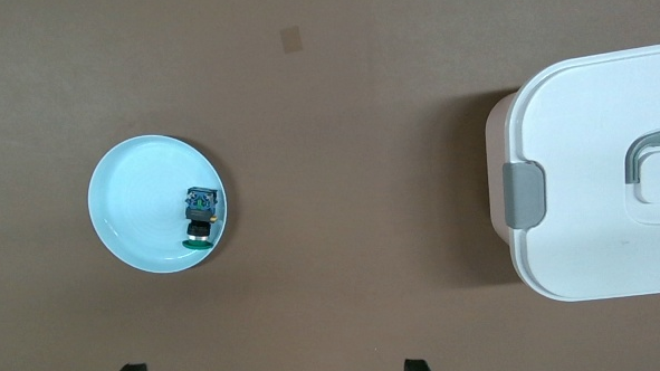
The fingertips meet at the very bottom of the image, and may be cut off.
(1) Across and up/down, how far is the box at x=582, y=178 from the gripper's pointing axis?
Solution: right by 0.271m and up by 0.067m
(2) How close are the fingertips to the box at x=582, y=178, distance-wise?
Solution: 0.374m
